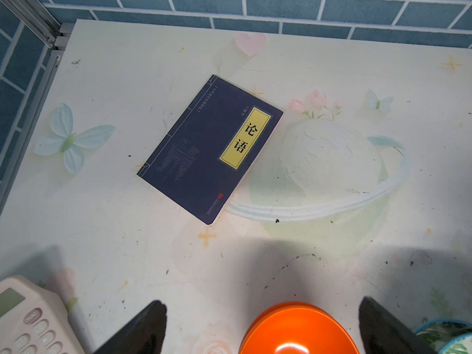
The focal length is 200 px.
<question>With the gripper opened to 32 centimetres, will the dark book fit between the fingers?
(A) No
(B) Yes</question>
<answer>B</answer>
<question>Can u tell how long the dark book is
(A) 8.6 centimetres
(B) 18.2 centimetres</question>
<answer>B</answer>
